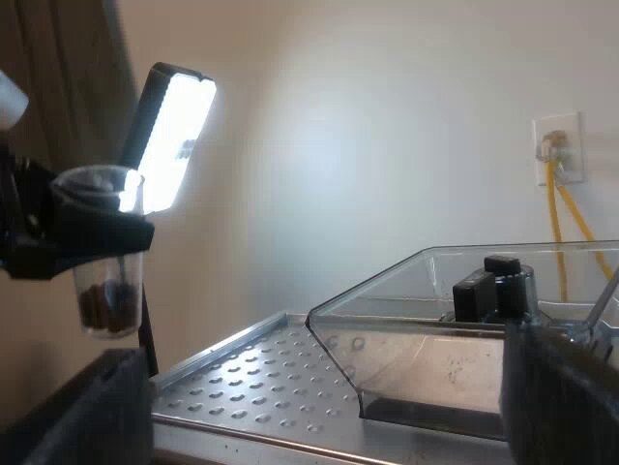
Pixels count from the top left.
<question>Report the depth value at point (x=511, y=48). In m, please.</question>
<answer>1.01 m</answer>
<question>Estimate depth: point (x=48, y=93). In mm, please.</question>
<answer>1591 mm</answer>
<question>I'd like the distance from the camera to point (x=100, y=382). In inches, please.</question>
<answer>4 in</answer>
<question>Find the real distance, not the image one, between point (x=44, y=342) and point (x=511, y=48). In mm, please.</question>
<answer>1684 mm</answer>
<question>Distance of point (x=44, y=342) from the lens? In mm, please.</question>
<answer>1960 mm</answer>
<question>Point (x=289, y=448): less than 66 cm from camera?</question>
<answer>Yep</answer>
